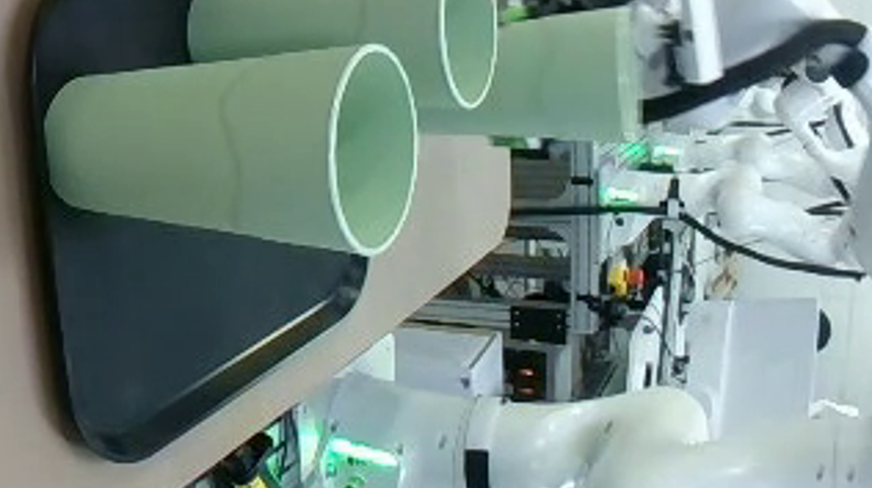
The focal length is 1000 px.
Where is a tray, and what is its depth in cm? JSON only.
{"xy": [147, 337], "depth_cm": 53.6}
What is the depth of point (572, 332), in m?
2.647
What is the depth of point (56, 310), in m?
0.460
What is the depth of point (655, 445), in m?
0.882
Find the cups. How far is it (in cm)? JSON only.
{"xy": [230, 136], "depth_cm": 40.0}
